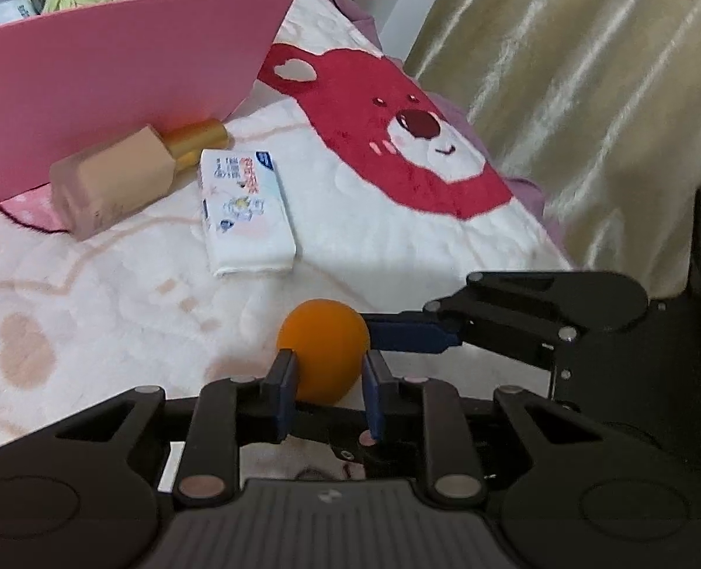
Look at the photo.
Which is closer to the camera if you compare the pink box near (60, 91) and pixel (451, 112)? the pink box near (60, 91)
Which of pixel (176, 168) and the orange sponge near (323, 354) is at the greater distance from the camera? pixel (176, 168)
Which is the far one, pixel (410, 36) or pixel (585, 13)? pixel (410, 36)
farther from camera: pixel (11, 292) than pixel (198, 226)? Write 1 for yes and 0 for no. 0
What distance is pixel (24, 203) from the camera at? 18.0cm
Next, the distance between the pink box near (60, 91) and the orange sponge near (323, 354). 16.2cm
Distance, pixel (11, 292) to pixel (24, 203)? 5.4cm
